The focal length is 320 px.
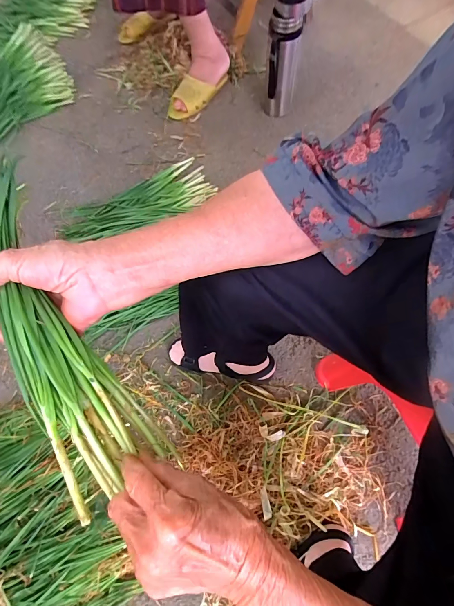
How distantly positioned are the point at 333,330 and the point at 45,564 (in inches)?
25.02

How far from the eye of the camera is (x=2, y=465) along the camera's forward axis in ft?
1.835

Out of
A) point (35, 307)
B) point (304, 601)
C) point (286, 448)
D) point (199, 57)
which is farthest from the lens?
point (199, 57)

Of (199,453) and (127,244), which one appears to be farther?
(199,453)

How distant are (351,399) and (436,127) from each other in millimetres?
578

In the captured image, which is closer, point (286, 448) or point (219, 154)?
point (286, 448)

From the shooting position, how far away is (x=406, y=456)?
0.618m

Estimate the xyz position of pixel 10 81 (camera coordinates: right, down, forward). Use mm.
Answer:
(-592, -575, 982)

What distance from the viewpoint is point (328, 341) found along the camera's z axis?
342 mm

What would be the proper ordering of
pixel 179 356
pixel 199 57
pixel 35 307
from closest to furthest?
pixel 35 307, pixel 179 356, pixel 199 57

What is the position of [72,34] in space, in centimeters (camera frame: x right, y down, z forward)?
(-50.6, -82.9, 120.5)

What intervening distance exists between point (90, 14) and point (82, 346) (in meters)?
1.431

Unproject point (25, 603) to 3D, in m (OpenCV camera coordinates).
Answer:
(-0.363, 0.545, 0.473)

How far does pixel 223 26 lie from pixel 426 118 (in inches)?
52.59

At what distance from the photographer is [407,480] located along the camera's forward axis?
1.949ft

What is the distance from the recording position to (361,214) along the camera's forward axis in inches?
10.74

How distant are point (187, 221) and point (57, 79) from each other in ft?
3.564

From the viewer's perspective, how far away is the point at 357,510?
56.6 cm

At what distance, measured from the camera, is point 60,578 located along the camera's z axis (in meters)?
0.486

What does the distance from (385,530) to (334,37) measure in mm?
1333

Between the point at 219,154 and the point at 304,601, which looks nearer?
the point at 304,601

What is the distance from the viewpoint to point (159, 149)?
1048 millimetres

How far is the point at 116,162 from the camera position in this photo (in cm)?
101.7
